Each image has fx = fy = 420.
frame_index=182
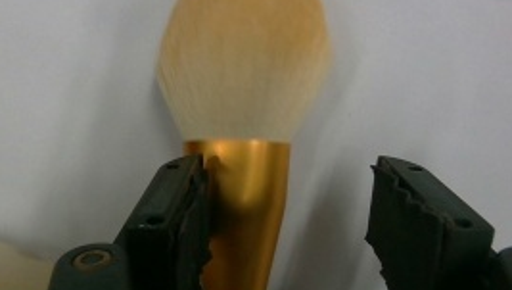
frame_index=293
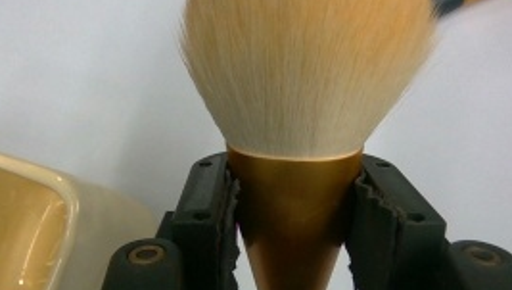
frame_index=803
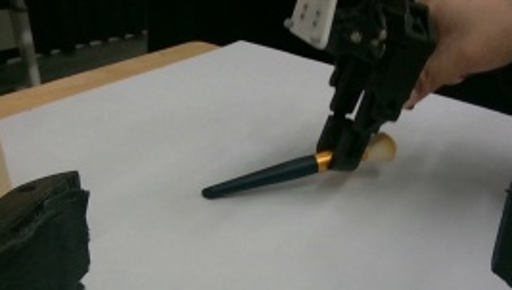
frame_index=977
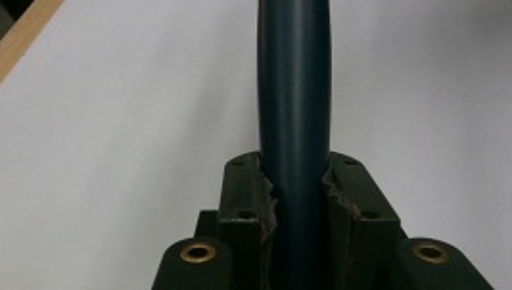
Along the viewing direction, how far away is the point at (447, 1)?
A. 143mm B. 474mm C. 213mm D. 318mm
D
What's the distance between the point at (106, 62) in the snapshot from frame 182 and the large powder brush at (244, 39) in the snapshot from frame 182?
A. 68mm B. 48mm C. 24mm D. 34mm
A
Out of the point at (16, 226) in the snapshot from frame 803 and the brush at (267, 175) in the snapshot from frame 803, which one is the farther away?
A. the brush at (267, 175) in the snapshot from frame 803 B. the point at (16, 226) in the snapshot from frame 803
A
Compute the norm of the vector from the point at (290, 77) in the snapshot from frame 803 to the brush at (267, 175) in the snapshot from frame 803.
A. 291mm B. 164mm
A
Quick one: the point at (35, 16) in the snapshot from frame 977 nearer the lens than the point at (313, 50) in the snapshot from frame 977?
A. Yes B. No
B
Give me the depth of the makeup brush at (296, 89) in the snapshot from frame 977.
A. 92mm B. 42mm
A
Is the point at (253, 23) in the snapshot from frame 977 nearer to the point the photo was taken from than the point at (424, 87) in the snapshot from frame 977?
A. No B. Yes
A
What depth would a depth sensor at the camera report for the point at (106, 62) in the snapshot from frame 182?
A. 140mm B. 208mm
A
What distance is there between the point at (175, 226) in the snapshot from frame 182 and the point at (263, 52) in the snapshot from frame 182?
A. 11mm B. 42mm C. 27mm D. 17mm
B
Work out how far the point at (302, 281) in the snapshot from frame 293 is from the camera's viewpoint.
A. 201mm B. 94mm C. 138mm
B
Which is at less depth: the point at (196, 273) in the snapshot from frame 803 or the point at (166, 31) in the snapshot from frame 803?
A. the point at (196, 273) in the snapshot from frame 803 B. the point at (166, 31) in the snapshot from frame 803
A
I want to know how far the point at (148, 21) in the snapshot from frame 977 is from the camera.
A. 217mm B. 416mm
B
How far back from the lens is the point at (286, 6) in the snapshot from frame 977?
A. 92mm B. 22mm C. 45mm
A
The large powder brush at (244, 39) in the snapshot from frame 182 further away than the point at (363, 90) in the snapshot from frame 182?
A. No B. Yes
A
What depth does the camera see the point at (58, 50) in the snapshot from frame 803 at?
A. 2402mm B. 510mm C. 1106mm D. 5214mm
A
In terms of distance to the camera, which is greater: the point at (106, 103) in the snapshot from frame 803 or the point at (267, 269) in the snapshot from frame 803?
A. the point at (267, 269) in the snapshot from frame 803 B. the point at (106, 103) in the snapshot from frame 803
B
